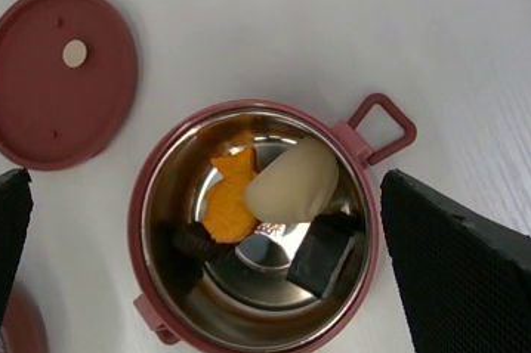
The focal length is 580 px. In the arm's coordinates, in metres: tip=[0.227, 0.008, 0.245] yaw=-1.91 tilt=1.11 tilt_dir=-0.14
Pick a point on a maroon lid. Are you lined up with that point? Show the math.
Maroon lid: pixel (49, 111)
Where the gripper would land if it went straight down: (325, 197)
Error right in the picture ~ -0.219 m
Error up in the picture ~ 0.068 m
Picture right, in the arm's axes = (cos(yaw), sin(yaw)) = (cos(-1.91), sin(-1.91)) = (-0.333, -0.943)
Picture up, in the arm's axes = (-sin(yaw), cos(yaw)) = (0.943, -0.333)
Move = error right * picture right + error up * picture up = -0.219 * (-0.333, -0.943) + 0.068 * (0.943, -0.333) = (0.137, 0.184) m
Target = tip + move = (0.227, 0.008) + (0.137, 0.184) = (0.364, 0.192) m
Length of the move = sqrt(0.137**2 + 0.184**2) = 0.229 m
Lined up (within 0.02 m)? 0.229 >= 0.02, so no
